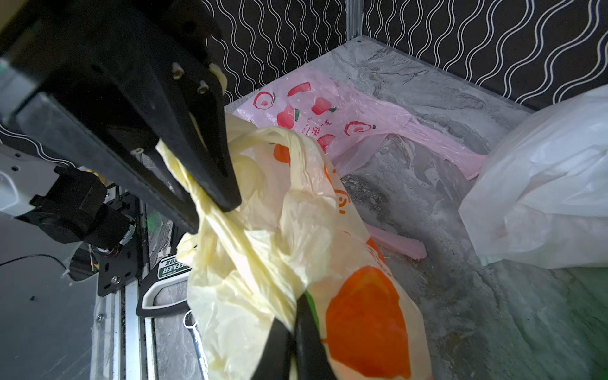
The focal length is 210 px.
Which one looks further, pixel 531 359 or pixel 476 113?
pixel 476 113

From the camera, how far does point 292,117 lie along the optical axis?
0.471 m

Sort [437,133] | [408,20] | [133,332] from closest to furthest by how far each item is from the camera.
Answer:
[133,332]
[437,133]
[408,20]

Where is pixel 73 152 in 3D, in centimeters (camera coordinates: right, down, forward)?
(-9.1, -1.3, 8.7)

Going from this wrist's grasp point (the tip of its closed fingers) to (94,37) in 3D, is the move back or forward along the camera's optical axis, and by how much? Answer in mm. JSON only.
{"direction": "back", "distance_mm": 18}

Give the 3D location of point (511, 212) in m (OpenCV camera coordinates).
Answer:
(0.235, 0.027, 0.231)

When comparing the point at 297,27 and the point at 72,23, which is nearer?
the point at 72,23

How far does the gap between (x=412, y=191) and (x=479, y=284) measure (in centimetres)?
14.1

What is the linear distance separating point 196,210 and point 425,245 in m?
0.311

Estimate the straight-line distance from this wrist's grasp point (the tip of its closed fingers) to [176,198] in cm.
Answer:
7.5

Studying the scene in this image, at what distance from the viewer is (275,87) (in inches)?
19.83

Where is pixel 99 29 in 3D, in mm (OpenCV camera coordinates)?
(-71, -53, 77)

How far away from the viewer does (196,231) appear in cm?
10.9

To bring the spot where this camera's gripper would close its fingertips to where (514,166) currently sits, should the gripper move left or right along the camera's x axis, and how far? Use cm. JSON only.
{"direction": "right", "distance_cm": 22.5}

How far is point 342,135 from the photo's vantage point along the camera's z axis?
432mm

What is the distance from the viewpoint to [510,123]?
38.1 centimetres

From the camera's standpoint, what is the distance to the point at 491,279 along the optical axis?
0.265 meters

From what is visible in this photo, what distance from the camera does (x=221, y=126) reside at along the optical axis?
4.78 inches

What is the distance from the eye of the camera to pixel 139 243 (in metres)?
0.387

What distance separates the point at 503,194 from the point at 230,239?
290mm

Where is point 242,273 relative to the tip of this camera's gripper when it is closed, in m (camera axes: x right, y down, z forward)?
(-0.025, -0.014, 0.002)

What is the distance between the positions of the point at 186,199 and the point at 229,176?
0.080 ft

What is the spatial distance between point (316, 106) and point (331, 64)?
0.214 m

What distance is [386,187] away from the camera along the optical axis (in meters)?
0.361

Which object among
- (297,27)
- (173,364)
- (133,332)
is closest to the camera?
(173,364)

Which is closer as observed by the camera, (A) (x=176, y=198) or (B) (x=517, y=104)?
(A) (x=176, y=198)
